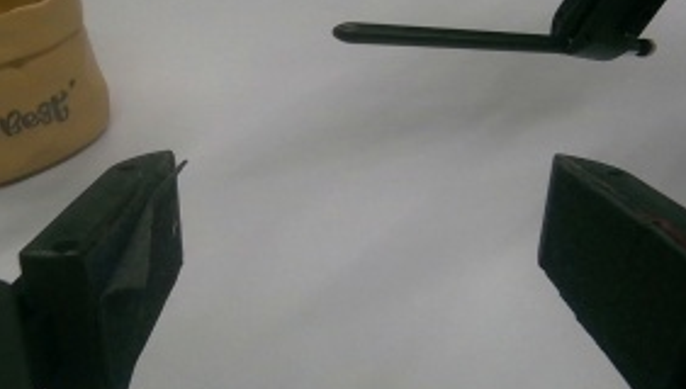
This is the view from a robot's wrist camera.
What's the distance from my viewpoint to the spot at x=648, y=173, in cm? 27.7 centimeters
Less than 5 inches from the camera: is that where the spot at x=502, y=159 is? no
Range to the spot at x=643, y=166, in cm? 28.1 centimeters
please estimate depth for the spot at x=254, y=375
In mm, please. 182 millimeters
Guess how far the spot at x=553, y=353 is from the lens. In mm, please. 204 millimeters
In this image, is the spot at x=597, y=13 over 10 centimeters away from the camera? yes
